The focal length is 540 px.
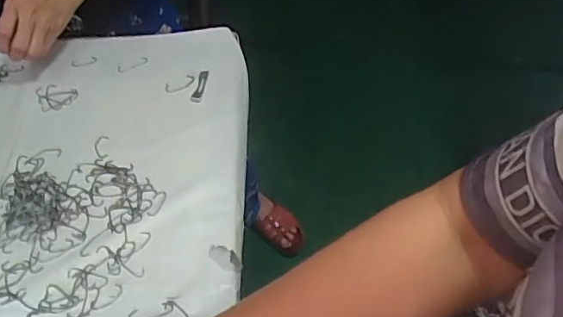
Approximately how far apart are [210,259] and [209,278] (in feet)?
0.060

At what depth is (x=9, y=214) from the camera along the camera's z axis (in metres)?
0.520

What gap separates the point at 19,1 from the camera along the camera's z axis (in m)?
0.570

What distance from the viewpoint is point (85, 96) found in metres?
0.647

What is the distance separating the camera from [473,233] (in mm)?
364

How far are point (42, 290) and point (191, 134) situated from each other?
0.236 metres

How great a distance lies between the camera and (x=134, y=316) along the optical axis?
455 millimetres

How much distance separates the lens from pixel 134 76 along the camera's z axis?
2.196ft

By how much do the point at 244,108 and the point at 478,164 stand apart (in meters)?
0.330

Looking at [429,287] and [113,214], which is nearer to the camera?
[429,287]

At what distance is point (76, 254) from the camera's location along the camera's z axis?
0.491 metres

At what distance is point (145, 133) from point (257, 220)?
2.836ft

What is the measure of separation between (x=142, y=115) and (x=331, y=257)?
342mm

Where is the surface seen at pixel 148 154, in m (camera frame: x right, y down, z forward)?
(-0.147, -0.004, 0.579)

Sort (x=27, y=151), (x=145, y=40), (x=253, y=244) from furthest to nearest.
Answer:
(x=253, y=244), (x=145, y=40), (x=27, y=151)

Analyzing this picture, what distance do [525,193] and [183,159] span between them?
1.163ft

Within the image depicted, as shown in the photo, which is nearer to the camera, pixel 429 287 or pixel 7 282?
pixel 429 287

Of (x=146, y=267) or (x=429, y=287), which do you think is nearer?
(x=429, y=287)

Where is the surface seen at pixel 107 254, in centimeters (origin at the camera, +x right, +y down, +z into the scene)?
(-16.6, 9.2, 49.3)

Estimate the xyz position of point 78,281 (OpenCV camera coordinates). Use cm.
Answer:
(-18.8, 11.4, 47.5)

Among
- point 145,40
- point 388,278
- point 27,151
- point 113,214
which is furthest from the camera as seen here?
point 145,40

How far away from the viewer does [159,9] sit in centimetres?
95.3

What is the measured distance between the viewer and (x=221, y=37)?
0.719 meters
